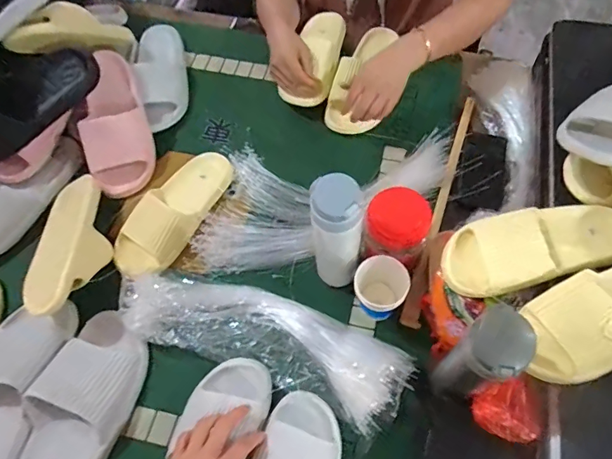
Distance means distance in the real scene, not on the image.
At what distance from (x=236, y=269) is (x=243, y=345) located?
0.12m

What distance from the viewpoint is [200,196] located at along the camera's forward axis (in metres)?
0.81

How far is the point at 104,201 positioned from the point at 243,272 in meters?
0.27

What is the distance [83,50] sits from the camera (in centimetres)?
79.5

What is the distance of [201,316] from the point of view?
0.66 m

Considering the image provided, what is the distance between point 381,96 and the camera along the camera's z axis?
2.480 ft

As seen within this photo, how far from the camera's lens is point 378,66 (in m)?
0.73

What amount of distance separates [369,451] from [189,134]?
25.03 inches

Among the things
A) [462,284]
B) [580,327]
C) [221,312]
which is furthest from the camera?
[221,312]

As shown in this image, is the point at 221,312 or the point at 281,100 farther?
the point at 281,100

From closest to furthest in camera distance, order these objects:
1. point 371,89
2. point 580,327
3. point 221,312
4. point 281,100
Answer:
point 580,327, point 221,312, point 371,89, point 281,100

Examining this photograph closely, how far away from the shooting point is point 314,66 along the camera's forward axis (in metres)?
0.85

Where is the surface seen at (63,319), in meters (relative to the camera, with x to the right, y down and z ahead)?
(-0.333, 0.123, 0.641)

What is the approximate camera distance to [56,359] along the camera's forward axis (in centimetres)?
61.8

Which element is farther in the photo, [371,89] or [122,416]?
[371,89]

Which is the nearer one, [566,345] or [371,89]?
[566,345]

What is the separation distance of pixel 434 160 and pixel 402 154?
61 millimetres

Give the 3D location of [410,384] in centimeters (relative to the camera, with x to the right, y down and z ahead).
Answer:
(13.8, 20.4, 58.0)

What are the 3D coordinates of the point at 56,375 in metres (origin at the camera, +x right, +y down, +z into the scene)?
(-0.326, 0.191, 0.611)

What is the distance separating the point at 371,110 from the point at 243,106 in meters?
0.27

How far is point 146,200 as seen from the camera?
2.554ft

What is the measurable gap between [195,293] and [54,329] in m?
0.19

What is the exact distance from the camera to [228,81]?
916 millimetres
